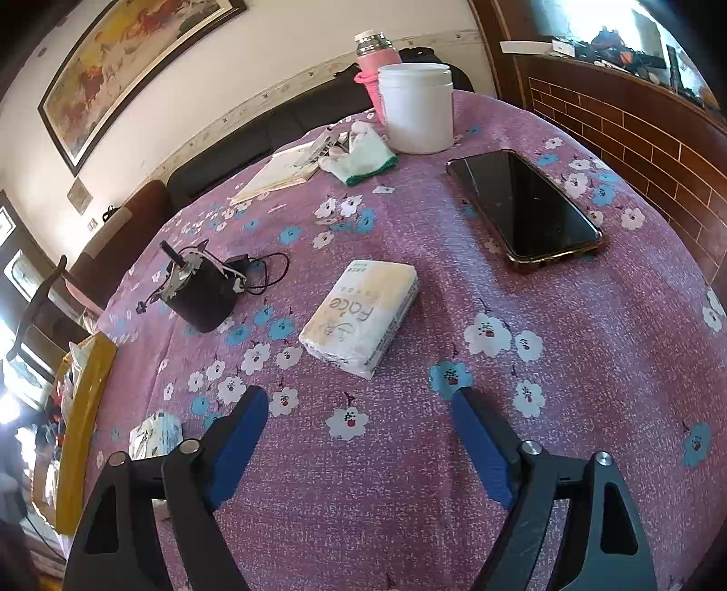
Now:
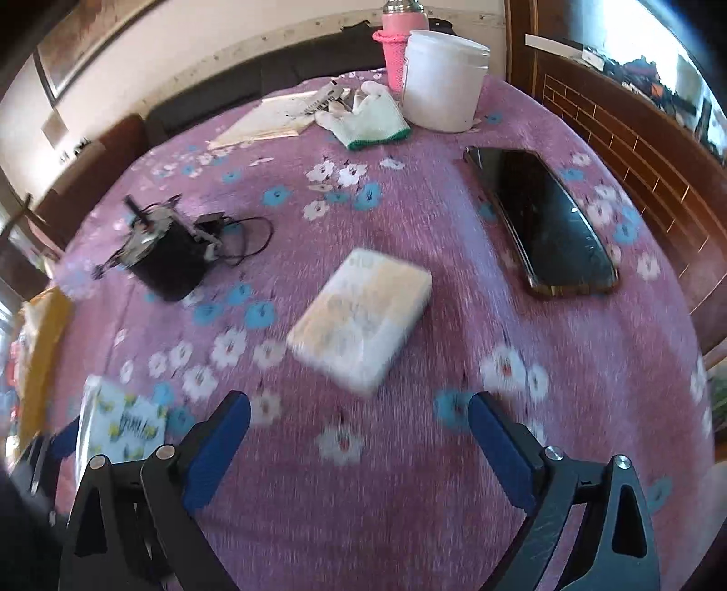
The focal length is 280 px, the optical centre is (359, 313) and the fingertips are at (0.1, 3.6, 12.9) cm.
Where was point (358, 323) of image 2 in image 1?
[354, 316]
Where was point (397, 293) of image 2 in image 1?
[385, 287]
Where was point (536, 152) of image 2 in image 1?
[513, 149]
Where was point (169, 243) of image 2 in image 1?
[201, 279]
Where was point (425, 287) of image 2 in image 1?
[410, 279]
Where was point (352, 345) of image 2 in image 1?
[349, 334]
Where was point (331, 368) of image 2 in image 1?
[333, 356]
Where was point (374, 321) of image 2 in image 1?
[367, 312]
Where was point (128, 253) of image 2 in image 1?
[167, 290]
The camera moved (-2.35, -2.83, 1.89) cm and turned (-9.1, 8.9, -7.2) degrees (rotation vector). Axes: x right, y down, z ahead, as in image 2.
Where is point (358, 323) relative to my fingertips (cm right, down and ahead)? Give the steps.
Same point in image 1: (354, 316)
Lens distortion: small
With the camera's turn undone = (354, 316) rotated by (9.1, -8.9, 7.2) degrees = (312, 267)
Disparity in y = 267 - 323 = -56 px
Pixels from centre = 267 - 313 = -46 px
Depth = (focal length * move down - pixels from centre * move ahead) / disparity = (280 * (-2.83) - (-46) * 1.89) / (-56) = (-792.4 - (-86.94)) / (-56) = -705.46 / (-56) = 12.6 cm
Right of the camera = (x - centre x) * depth / focal length = (358 - 359) * 12.6 / 280 = 0.0 cm
Down from the camera = (y - centre y) * depth / focal length = (323 - 313) * 12.6 / 280 = 0.5 cm
Offset = (right, down, depth) - fingertips = (0.0, 0.5, 12.6) - (0.1, 3.6, 12.9) = (-0.1, -3.1, -0.3) cm
Is that point where the fingertips would close? no
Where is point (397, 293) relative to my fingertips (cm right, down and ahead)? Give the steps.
Same point in image 1: (385, 287)
Lens distortion: small
With the camera's turn undone = (385, 287) rotated by (9.1, -8.9, 7.2) degrees = (348, 242)
Disparity in y = 242 - 293 = -51 px
Pixels from centre = 242 - 313 = -71 px
Depth = (focal length * move down - pixels from centre * move ahead) / disparity = (280 * (-2.83) - (-71) * 1.89) / (-51) = (-792.4 - (-134.19)) / (-51) = -658.21 / (-51) = 12.9 cm
Right of the camera = (x - centre x) * depth / focal length = (397 - 359) * 12.9 / 280 = 1.8 cm
Down from the camera = (y - centre y) * depth / focal length = (293 - 313) * 12.9 / 280 = -0.9 cm
Offset = (right, down, depth) - fingertips = (1.8, -0.9, 12.9) - (0.1, 3.6, 12.9) = (1.7, -4.5, 0.0) cm
Is that point where the fingertips would close? no
